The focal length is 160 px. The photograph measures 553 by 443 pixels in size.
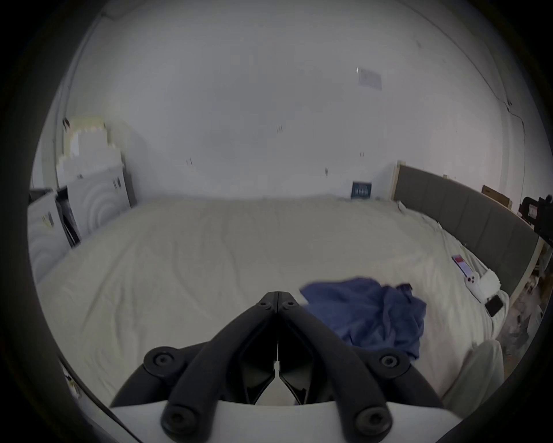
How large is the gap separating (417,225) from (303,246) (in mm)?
667

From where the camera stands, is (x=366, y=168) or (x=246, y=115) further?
(x=366, y=168)

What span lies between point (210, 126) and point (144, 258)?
2.970ft

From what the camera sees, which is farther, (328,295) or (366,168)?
(366,168)

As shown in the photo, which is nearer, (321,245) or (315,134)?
(321,245)

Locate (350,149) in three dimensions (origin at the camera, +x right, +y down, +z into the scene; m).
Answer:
(0.516, -0.515, 1.009)

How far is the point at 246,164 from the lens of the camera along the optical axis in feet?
3.409

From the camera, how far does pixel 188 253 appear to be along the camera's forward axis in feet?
1.585

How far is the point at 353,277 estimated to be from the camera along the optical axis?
0.408 metres

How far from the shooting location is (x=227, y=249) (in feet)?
1.681

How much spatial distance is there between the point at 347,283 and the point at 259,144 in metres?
0.945

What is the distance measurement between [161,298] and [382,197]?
1.457 m

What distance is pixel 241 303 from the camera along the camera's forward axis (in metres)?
0.337

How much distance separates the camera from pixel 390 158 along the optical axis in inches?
40.53

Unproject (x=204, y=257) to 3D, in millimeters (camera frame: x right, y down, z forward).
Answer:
(-227, 111, 469)

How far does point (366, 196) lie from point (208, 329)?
1.302m

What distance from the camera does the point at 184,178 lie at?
3.457 feet

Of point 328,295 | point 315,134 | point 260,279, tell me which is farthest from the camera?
point 315,134

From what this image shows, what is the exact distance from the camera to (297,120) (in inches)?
36.48

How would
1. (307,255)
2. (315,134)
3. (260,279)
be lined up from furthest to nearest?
(315,134)
(307,255)
(260,279)

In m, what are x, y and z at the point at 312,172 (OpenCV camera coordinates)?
(0.248, -0.343, 1.079)

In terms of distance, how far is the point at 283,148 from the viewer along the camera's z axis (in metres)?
1.003

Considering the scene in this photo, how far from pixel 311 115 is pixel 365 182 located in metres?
0.640
